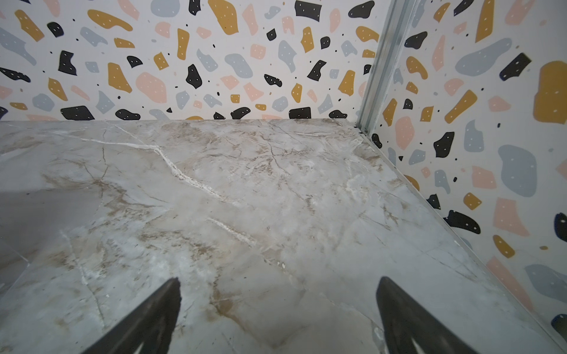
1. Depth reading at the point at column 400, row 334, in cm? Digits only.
8.0
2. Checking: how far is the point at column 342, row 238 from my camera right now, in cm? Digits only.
23.3
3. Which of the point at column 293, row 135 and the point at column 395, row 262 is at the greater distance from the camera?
point at column 293, row 135
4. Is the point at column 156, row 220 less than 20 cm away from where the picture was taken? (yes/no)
No
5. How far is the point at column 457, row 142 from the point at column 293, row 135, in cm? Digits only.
27.3
